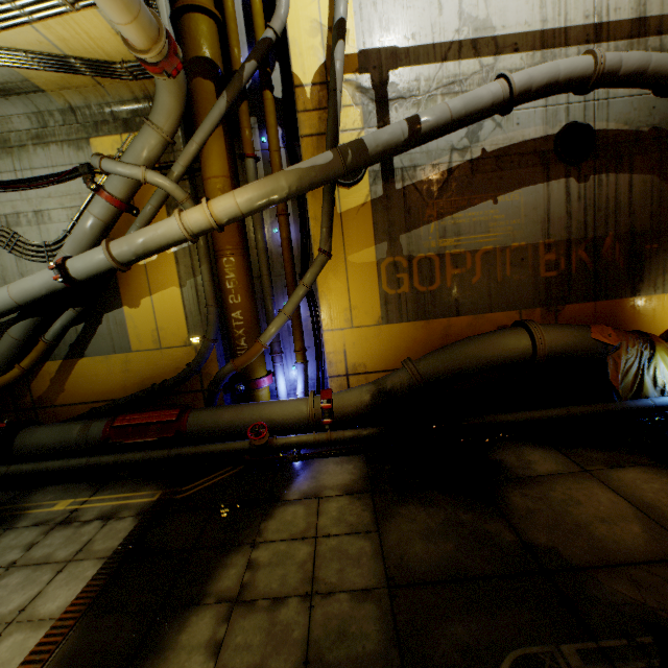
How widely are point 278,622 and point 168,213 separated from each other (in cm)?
721

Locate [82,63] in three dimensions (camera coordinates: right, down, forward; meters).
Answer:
(-4.20, -4.53, 5.58)

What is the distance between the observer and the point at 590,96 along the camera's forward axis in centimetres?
671

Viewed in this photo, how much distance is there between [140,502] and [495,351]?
645 cm

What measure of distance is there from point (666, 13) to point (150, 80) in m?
10.1

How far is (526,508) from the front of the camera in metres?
4.07

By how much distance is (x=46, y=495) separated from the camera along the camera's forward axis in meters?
5.61

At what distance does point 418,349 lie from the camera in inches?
294

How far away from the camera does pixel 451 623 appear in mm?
2836

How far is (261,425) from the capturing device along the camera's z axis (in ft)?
20.9

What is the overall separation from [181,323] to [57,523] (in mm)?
3983

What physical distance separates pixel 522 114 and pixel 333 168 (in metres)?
4.25

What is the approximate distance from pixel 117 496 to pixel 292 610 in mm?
3799

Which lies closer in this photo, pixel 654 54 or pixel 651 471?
pixel 651 471

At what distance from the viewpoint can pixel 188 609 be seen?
10.6 ft

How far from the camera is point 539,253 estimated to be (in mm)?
7160

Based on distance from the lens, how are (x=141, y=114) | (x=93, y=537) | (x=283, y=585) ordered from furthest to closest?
(x=141, y=114)
(x=93, y=537)
(x=283, y=585)

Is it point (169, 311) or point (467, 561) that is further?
point (169, 311)

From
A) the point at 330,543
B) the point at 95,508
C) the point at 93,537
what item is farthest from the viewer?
the point at 95,508

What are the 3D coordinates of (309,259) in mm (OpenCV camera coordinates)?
(-559, -1699, 7605)

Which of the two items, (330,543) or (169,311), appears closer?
(330,543)

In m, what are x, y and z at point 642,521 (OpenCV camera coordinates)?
(3.40, 2.07, 3.68)

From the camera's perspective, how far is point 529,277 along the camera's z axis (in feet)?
23.7
